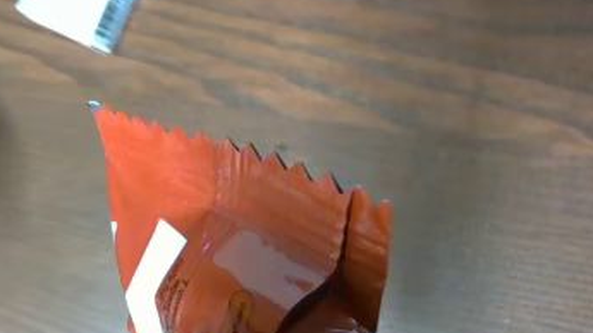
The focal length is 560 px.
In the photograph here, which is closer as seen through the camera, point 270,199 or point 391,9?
point 270,199

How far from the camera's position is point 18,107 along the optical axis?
0.314m

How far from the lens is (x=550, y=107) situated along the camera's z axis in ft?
0.861

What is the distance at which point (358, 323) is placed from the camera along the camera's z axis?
7.8 cm

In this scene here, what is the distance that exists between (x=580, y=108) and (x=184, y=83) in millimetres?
184

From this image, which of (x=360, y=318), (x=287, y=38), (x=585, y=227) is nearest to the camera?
(x=360, y=318)

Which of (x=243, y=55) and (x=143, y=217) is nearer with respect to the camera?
(x=143, y=217)

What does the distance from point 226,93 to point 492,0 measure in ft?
0.425

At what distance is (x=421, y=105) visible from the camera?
0.272m

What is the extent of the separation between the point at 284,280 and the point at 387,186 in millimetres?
203

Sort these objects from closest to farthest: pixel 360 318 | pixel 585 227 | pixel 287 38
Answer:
pixel 360 318 < pixel 585 227 < pixel 287 38

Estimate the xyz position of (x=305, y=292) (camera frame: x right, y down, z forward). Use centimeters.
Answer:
(0.1, 1.7, 7.4)

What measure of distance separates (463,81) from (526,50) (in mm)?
28

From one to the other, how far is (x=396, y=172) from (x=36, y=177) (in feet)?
0.661

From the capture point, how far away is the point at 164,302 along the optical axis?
7.8cm

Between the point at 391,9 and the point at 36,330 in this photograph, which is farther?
the point at 36,330

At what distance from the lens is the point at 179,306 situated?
77 mm

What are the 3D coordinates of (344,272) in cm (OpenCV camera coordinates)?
(0.6, 1.5, 7.9)

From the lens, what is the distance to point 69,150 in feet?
1.005

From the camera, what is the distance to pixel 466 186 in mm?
267

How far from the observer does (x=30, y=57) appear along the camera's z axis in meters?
0.313

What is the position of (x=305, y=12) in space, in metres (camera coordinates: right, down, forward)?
(0.003, -0.076, 0.284)
